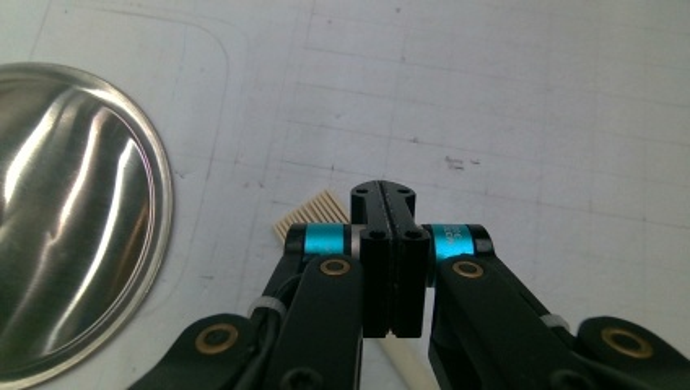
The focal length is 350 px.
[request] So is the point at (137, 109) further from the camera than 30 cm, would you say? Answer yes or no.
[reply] no
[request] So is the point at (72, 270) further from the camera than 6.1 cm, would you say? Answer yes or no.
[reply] yes
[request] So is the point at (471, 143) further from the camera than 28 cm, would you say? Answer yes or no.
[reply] no
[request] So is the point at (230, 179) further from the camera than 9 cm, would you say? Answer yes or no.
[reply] yes
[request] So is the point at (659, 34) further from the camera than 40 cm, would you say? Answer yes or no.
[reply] no
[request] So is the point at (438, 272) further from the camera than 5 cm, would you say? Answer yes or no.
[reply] yes
